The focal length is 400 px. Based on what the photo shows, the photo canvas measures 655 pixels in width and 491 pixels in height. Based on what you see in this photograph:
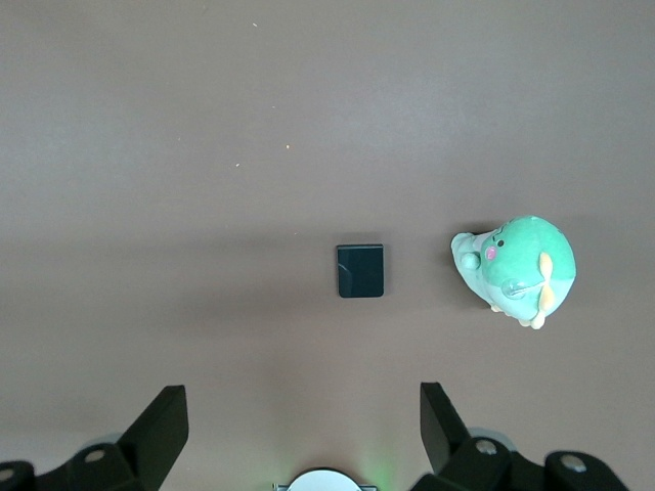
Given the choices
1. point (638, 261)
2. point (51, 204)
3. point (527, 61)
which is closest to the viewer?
point (527, 61)

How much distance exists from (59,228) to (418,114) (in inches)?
23.65

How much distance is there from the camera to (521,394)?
65.3cm

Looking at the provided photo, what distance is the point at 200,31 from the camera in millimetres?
574

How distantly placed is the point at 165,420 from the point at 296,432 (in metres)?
0.625

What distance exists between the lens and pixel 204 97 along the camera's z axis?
592 mm

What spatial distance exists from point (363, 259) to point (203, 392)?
36.9 cm

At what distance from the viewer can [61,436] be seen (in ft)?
2.382

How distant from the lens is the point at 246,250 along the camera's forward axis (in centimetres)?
63.4

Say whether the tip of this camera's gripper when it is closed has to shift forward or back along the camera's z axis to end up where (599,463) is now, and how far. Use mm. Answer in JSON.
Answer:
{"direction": "back", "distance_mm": 68}

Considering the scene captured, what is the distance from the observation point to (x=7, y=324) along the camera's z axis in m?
0.688

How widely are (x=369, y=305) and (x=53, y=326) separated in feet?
1.800

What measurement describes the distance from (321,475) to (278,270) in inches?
14.83

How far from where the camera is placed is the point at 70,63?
59.5 cm

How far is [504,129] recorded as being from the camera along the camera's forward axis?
1.882 feet

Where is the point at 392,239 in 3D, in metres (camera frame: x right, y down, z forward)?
(0.097, -0.011, 0.616)

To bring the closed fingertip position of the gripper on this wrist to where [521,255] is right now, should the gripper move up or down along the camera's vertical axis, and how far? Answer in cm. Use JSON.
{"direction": "up", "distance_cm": 5.1}

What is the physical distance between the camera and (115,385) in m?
0.698

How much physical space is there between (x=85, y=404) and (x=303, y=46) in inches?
28.22

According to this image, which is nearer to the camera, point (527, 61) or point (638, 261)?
point (527, 61)

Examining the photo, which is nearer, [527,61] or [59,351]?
[527,61]

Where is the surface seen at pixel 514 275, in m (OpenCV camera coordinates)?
(0.208, 0.032, 0.446)

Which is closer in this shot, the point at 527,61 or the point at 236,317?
the point at 527,61

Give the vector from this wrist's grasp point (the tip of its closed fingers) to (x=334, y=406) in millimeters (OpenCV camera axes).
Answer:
(18, 215, 515)

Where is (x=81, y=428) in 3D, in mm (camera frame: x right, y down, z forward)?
(-457, 333, 720)

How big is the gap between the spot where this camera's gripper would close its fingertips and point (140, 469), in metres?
0.066

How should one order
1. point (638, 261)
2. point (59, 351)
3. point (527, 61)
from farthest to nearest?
point (59, 351) > point (638, 261) > point (527, 61)
